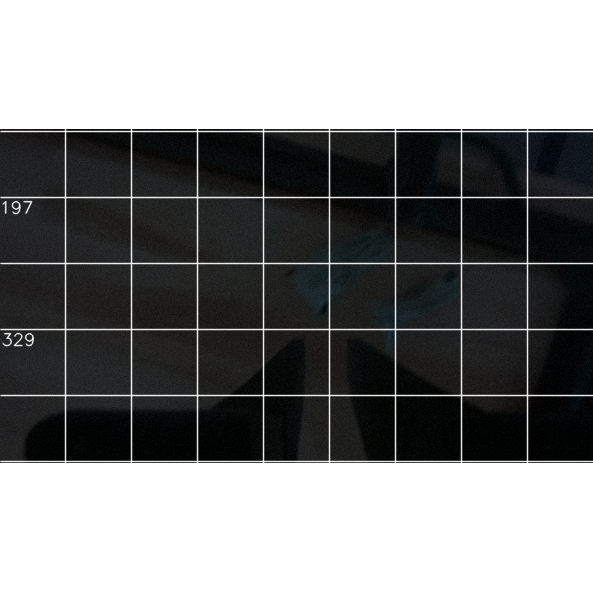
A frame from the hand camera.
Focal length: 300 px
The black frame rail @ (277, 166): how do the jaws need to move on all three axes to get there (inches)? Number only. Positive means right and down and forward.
-1, -3, +3
